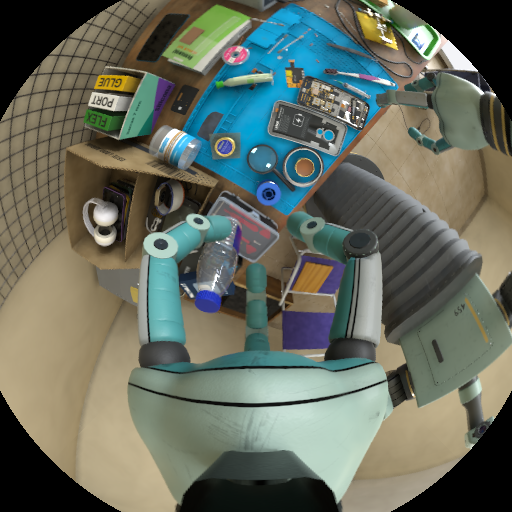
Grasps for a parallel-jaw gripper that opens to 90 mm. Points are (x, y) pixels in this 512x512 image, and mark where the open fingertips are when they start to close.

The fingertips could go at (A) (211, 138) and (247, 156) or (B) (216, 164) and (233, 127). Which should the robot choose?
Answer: B

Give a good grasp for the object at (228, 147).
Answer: [[250, 90], [261, 71]]

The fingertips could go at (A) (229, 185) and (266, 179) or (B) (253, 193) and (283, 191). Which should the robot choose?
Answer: B

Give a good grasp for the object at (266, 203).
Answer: [[252, 193], [284, 189]]

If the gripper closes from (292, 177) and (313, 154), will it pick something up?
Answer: Yes

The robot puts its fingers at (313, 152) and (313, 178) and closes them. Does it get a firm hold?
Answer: No

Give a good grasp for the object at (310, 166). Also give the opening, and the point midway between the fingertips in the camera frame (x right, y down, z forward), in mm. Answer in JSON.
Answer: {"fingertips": [[294, 177], [312, 155]], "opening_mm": 60, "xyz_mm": [97, -183, 316]}

